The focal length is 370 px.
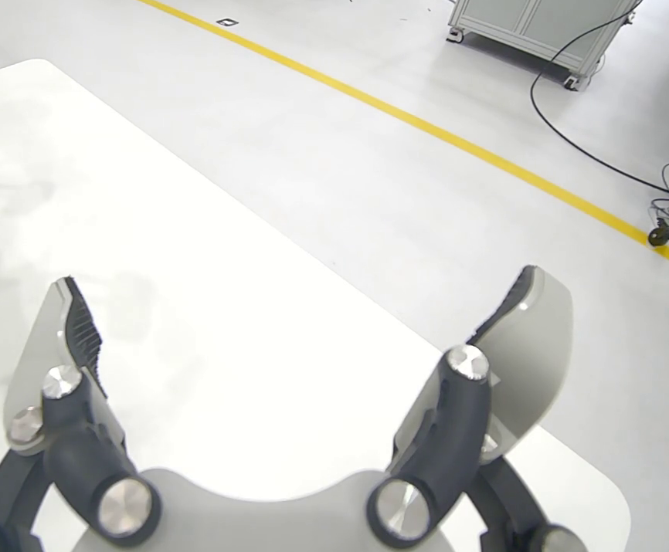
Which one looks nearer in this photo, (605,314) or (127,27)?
(605,314)

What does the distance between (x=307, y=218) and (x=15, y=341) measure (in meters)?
1.048

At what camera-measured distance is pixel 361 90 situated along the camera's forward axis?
6.081 feet

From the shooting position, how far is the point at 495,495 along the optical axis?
0.271 feet

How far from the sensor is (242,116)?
1.530m

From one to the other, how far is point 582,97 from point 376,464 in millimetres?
2874

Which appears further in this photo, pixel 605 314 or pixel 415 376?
pixel 605 314

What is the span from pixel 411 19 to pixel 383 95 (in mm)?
1209

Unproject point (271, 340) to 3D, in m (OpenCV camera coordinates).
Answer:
(-0.061, 0.060, 0.356)

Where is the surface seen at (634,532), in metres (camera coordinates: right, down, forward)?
(0.717, 0.612, 0.926)

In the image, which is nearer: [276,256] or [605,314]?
[276,256]

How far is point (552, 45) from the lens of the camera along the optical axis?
7.655ft

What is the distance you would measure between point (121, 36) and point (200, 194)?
1925 millimetres

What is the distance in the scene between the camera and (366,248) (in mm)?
1280

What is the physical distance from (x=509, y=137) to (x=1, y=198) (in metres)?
2.072

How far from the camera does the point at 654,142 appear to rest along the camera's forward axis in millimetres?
2198

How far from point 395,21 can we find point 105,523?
10.187 feet

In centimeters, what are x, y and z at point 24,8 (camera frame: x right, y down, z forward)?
(-162.4, -141.3, 157.3)

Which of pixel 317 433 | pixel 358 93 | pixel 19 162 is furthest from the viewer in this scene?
pixel 358 93

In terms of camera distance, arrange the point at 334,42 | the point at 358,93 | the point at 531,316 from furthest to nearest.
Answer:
the point at 334,42
the point at 358,93
the point at 531,316

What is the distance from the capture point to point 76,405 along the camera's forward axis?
7.4 centimetres

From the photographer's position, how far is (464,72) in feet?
7.379

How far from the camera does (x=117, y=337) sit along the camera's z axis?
324mm
